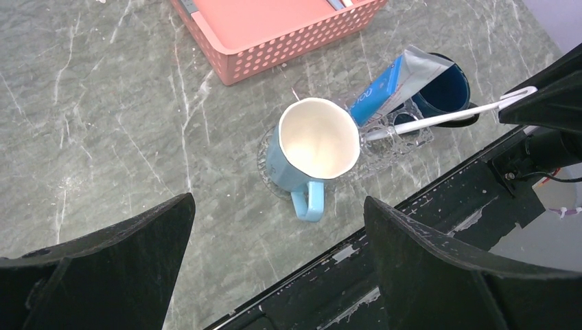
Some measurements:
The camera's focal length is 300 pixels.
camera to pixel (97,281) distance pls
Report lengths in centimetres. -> 7.6
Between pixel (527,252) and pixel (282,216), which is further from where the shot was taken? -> pixel (527,252)
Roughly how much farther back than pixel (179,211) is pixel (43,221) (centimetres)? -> 17.5
